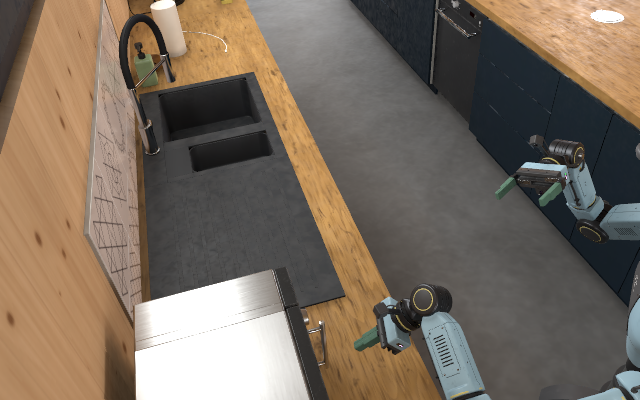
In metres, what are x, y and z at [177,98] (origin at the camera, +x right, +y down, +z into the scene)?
(-0.633, -0.451, 2.371)

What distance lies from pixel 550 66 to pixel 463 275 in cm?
106.9

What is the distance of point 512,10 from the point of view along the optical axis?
2749mm

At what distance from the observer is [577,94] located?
232.9cm

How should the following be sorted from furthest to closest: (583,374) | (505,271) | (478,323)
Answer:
1. (505,271)
2. (478,323)
3. (583,374)

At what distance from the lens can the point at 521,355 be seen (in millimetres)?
2297

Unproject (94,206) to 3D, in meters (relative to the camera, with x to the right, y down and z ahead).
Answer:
(-0.514, 0.015, 1.219)

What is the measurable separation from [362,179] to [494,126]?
0.823m

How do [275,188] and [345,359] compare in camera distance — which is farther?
[275,188]

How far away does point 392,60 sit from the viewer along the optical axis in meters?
4.367

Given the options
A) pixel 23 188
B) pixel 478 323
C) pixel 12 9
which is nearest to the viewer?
pixel 23 188

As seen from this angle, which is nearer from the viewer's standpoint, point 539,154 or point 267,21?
point 539,154

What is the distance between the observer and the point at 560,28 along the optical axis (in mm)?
2559

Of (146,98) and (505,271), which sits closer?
(146,98)

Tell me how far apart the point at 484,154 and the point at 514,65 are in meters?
0.738

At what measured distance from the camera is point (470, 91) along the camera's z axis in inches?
130.49

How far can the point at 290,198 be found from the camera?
5.762 feet

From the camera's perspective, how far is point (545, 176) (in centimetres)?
130.4

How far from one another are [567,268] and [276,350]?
2075mm

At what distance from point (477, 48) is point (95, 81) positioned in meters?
2.252

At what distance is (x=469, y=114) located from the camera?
339.8 cm

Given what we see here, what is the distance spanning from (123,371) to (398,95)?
10.438 feet

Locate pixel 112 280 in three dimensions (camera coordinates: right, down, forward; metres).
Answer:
(-0.474, 0.184, 1.221)
